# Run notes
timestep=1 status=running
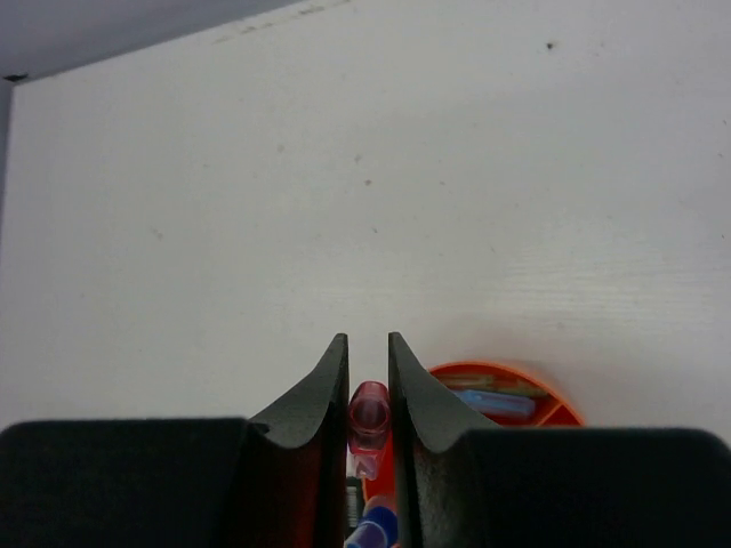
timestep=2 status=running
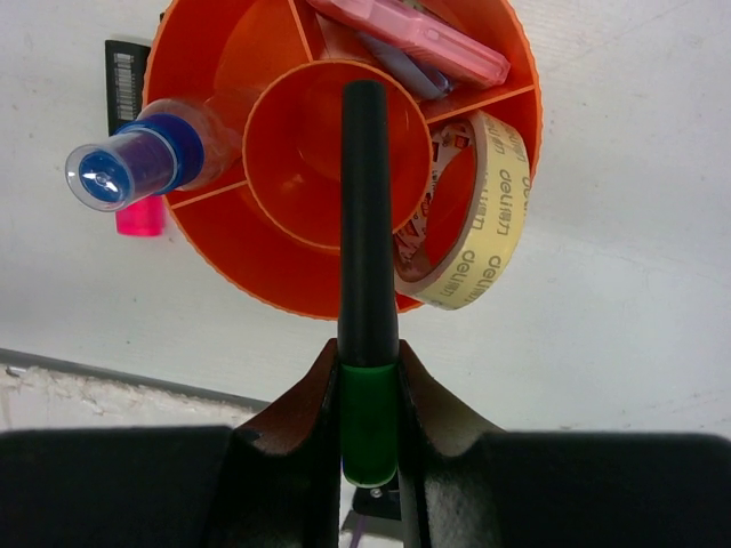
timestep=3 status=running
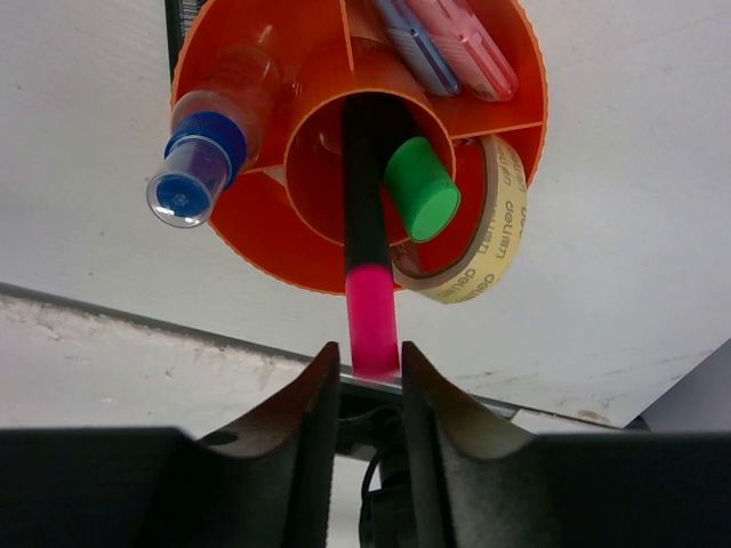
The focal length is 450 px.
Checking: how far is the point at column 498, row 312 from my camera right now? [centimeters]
approx. 37.1 cm

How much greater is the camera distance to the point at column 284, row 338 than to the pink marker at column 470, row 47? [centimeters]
approx. 19.7 cm

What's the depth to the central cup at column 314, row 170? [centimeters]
approx. 19.3 cm

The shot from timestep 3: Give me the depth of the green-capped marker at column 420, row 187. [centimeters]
approx. 16.3 cm

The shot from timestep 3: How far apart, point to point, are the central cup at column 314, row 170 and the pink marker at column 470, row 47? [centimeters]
approx. 7.8 cm

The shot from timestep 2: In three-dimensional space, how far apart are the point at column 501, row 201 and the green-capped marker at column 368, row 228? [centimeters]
approx. 5.0 cm

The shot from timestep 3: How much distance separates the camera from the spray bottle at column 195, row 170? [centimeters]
approx. 12.0 cm

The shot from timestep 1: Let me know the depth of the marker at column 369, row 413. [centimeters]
approx. 11.8 cm

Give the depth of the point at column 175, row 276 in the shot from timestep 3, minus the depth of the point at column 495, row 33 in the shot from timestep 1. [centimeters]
-7.1 cm

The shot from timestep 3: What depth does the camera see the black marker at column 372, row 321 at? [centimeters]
approx. 13.5 cm

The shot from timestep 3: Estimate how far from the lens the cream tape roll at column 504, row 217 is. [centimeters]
approx. 17.2 cm

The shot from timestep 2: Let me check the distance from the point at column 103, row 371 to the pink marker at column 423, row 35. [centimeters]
approx. 31.5 cm

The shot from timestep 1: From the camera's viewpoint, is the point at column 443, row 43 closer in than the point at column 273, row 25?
yes

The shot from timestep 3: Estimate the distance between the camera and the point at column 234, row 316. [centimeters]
approx. 34.7 cm

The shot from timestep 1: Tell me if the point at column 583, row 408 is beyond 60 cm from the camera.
no

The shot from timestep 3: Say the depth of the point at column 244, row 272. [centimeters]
approx. 32.3 cm

